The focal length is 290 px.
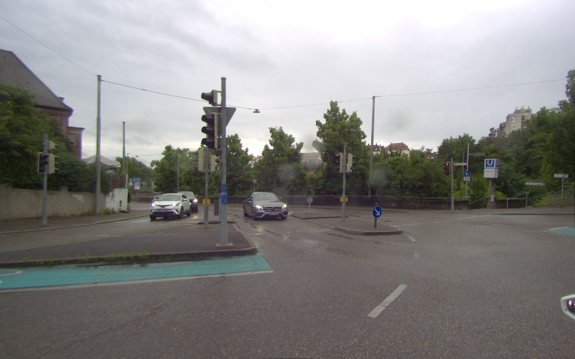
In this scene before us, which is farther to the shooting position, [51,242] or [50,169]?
[50,169]

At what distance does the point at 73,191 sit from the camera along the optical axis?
59.1 feet

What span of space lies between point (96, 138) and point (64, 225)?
27.1 ft

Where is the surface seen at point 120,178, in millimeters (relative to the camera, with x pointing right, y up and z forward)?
(-13667, 217, 23883)

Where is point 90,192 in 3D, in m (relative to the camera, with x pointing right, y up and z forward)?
(-13.19, -0.68, 19.50)

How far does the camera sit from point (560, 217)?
42.7 ft

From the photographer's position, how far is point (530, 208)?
53.8 feet

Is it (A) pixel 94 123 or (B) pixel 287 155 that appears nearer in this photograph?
(A) pixel 94 123

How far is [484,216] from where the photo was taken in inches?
553

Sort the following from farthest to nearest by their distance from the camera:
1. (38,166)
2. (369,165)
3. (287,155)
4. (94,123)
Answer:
(287,155), (369,165), (94,123), (38,166)

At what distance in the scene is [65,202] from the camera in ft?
57.2

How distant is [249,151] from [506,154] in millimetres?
57744

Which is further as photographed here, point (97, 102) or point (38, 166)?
point (97, 102)

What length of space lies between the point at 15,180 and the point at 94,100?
274 inches

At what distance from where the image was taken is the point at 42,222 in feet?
42.7

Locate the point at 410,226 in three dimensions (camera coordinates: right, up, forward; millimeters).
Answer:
(4577, -1611, 11149)

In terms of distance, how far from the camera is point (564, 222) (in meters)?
11.5

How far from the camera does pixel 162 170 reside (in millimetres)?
53310

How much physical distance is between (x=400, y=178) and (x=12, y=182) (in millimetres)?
24698

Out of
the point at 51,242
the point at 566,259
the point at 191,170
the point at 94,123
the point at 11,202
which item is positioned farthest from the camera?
the point at 191,170

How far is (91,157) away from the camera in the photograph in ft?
74.9

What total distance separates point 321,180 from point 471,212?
643 inches

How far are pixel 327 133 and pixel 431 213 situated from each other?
13570 millimetres
